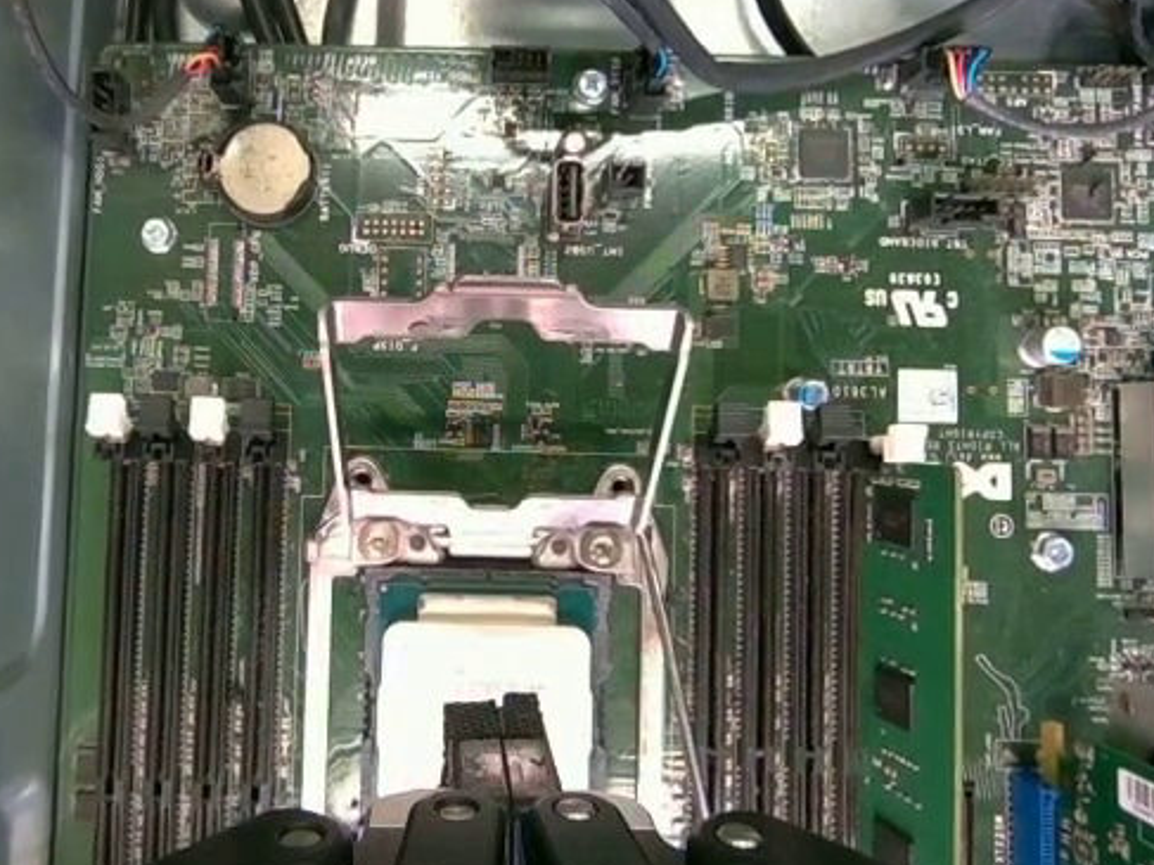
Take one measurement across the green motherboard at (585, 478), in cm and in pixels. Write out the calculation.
Physical size ≈ 22.5 cm
Endpoints: (76, 470), (1137, 488)
Apparent size = sqrt((1137 - 76)^2 + (488 - 470)^2) = 1061 px
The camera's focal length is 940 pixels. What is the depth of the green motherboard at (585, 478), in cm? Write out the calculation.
Depth = focal length * physical size / apparent size = 940 * 22.5 / 1061 = 19.9 cm
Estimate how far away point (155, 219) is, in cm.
20.7
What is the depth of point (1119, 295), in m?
0.203
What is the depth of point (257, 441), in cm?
18.9
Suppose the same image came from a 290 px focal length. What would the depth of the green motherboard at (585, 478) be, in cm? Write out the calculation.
Depth = focal length * physical size / apparent size = 290 * 22.5 / 1061 = 6.1 cm
